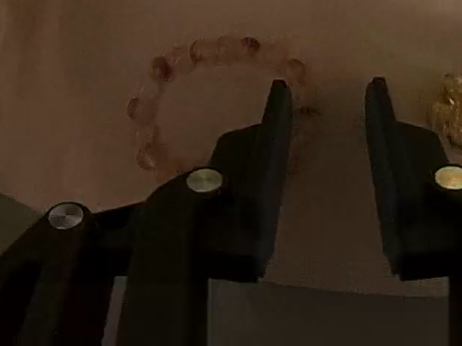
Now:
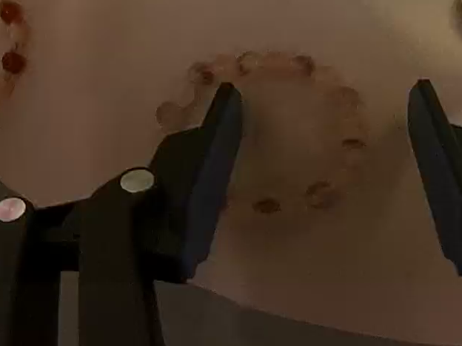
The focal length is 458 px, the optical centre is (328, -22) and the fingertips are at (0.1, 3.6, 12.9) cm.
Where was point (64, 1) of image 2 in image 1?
[43, 28]
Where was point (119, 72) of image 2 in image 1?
[93, 80]
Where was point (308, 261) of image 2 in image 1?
[284, 229]
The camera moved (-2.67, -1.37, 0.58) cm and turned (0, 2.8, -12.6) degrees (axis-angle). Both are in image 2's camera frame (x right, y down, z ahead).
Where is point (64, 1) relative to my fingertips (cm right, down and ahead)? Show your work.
Match in image 1: (43, 28)
Lens distortion: too large to triangulate
Depth ≈ 14.0 cm
Right of the camera ≈ -9.2 cm
Down from the camera ≈ 0.8 cm
Offset = (right, down, depth) - fingertips = (-9.2, 0.8, 14.0) - (0.1, 3.6, 12.9) = (-9.3, -2.8, 1.1) cm
Between the fingers? no
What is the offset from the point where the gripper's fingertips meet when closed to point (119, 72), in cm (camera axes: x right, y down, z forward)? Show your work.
Match in image 1: (93, 80)
Lens distortion: too large to triangulate
Depth ≈ 13.1 cm
Right of the camera ≈ -6.6 cm
Down from the camera ≈ 3.0 cm
Offset = (right, down, depth) - fingertips = (-6.6, 3.0, 13.1) - (0.1, 3.6, 12.9) = (-6.7, -0.6, 0.2) cm
Between the fingers? no
